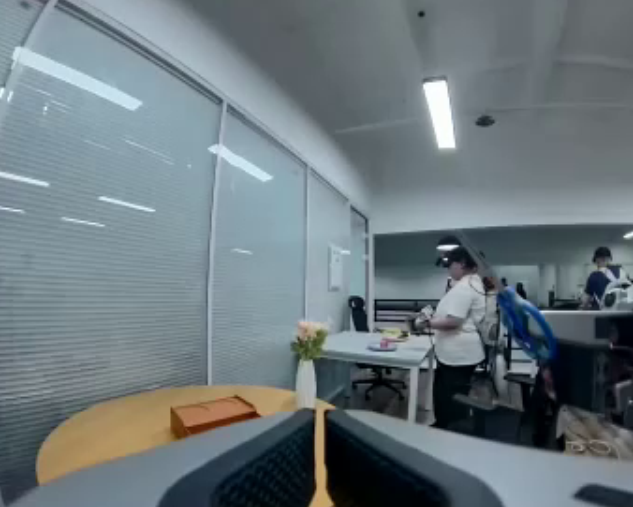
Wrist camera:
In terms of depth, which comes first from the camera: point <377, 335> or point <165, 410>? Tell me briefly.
Pretty sure it's point <165, 410>.

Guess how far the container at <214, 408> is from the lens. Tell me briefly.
Close to 80.7 cm.

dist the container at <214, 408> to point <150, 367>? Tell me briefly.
The distance is about 55.2 cm.

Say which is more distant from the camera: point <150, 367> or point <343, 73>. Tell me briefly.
Point <343, 73> sits farther back.

